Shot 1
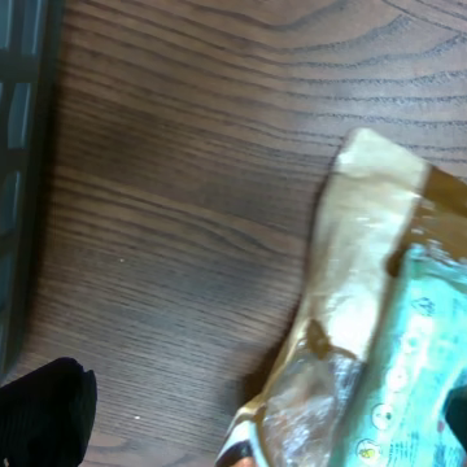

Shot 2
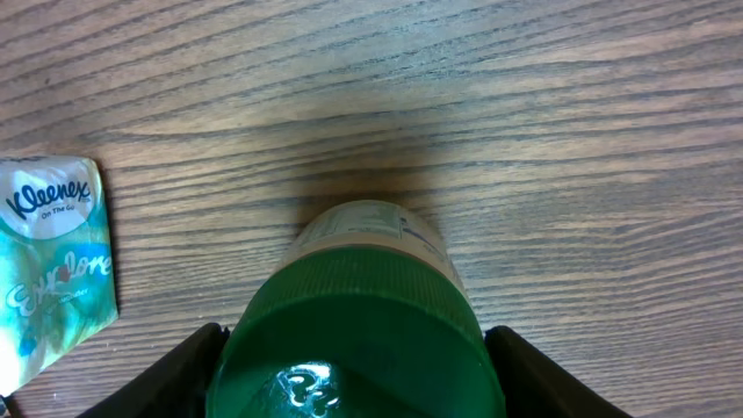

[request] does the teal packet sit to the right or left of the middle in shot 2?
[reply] left
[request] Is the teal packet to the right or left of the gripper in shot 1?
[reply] right
